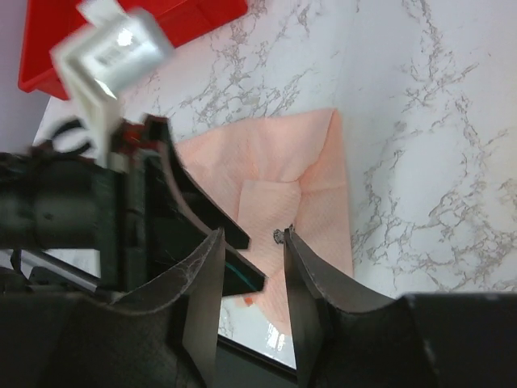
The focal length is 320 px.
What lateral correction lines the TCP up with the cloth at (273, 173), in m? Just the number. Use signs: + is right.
+0.023
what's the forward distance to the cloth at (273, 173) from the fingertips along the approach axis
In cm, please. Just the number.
19.0
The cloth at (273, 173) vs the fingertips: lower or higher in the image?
higher
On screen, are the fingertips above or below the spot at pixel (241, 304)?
above
